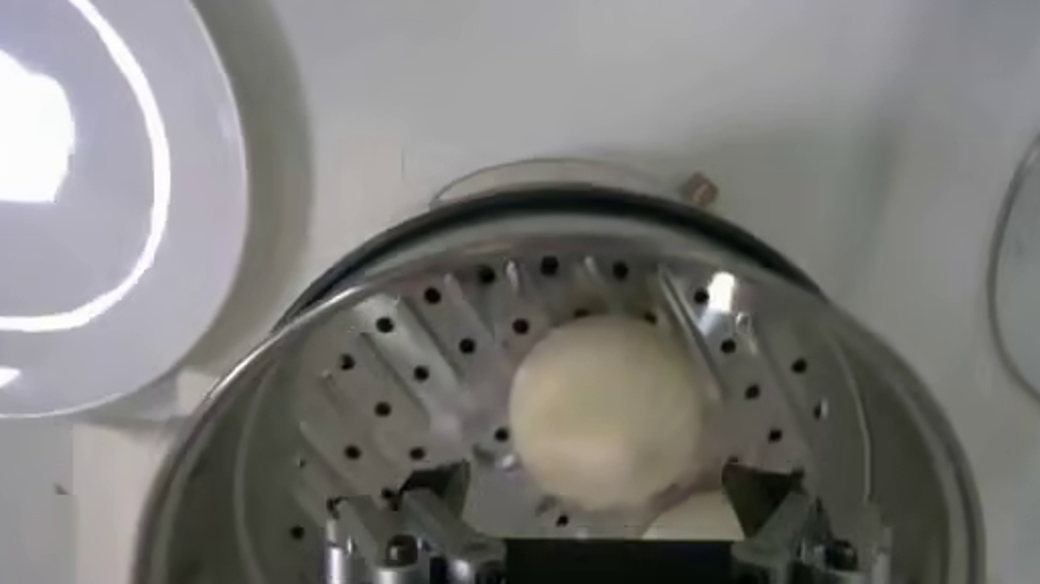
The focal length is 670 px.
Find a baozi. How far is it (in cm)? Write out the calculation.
Pixel: (605, 414)
Opposite edges: (606, 315), (606, 509)
Span in pixels = 509 - 315 = 194 px
Physical span ≈ 7.6 cm
Depth = focal length × physical span / span in pixels = 670 × 7.6 / 194 = 26.2 cm
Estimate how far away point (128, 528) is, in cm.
23.4
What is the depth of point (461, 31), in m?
0.361
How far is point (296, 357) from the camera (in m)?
0.269
